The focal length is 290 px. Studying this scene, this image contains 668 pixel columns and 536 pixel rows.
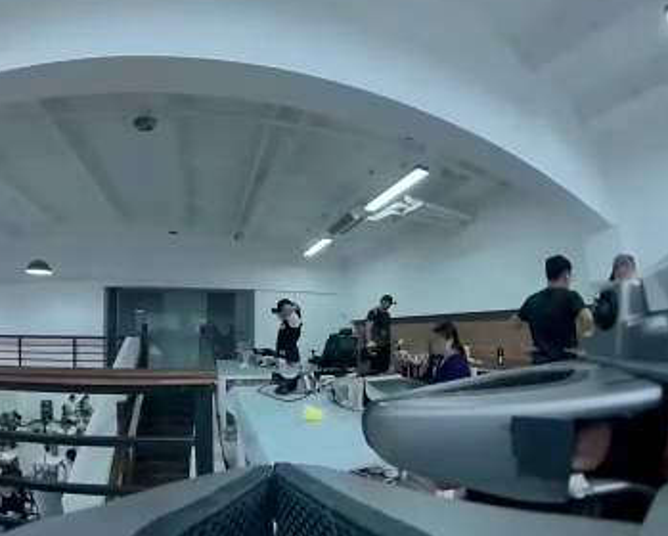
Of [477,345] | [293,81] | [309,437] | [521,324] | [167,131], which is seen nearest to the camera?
[309,437]

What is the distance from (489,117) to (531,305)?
1418 millimetres

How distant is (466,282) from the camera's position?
451.8 centimetres

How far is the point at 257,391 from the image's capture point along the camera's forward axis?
1.549 metres

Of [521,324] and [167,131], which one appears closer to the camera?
[521,324]

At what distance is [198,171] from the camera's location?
407.4 cm

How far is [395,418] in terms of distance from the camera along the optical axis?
0.097 metres

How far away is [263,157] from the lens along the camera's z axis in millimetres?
3822

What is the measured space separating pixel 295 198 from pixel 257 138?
1554 millimetres

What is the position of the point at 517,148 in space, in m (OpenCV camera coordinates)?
(1.092, -0.733, 1.633)

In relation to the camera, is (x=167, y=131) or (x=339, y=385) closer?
(x=339, y=385)

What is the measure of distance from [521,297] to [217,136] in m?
4.382

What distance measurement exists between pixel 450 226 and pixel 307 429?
4595mm

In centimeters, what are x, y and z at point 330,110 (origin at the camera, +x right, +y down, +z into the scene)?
(0.3, -73.7, 132.5)

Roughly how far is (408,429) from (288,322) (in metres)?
3.206

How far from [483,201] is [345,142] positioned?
2.244 meters

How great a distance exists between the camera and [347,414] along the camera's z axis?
1.174 meters

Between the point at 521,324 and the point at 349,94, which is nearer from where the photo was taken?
the point at 349,94

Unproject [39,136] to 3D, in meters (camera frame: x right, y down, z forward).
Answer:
(-3.411, -1.872, 2.373)

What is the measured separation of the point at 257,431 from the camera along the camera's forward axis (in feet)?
2.973

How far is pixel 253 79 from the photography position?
109.3cm

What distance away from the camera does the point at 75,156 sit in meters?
2.912

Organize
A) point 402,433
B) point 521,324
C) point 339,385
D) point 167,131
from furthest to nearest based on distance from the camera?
point 167,131 → point 521,324 → point 339,385 → point 402,433
